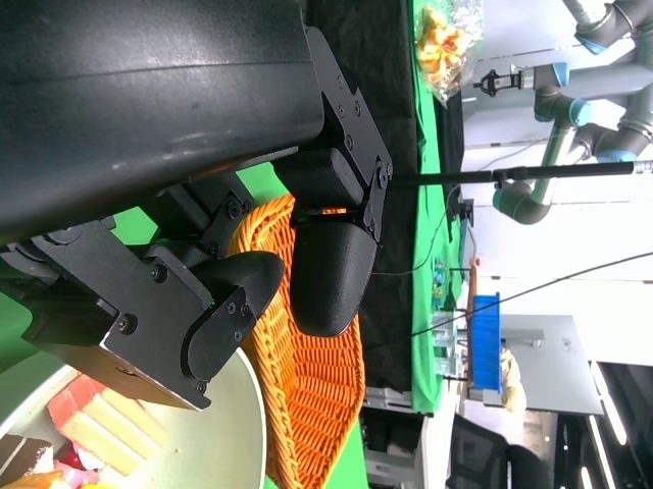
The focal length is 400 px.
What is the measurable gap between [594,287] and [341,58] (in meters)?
1.866

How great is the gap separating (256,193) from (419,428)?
1.392 meters

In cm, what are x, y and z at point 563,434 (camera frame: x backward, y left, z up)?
(-449.5, -261.7, -215.0)

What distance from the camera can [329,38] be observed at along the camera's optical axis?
0.812 meters

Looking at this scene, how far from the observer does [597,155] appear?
1.475 m

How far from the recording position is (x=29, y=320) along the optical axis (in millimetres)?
227

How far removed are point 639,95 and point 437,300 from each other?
107.6 centimetres

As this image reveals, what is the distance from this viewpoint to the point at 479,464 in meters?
1.929

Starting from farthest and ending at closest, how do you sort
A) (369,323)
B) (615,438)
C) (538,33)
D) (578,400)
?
(615,438), (538,33), (578,400), (369,323)

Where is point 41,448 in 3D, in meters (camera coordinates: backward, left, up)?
(-0.201, 0.149, -0.103)

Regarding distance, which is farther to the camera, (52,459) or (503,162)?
(503,162)

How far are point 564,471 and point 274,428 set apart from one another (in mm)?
5517

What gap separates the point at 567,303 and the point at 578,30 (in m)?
1.346

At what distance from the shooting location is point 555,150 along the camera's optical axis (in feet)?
4.234

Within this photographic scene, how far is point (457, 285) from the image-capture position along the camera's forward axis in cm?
153.2

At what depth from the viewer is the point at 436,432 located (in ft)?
4.346

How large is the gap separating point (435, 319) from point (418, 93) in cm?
56.1

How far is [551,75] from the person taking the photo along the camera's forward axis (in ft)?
4.032

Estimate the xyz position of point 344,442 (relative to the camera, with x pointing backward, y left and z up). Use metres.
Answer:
(-0.453, -0.012, -0.224)

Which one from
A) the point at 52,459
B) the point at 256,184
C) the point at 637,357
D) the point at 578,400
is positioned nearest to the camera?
the point at 52,459

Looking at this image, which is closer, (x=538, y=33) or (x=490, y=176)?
(x=490, y=176)

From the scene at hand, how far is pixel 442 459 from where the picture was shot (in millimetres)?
1435

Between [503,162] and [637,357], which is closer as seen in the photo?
[503,162]
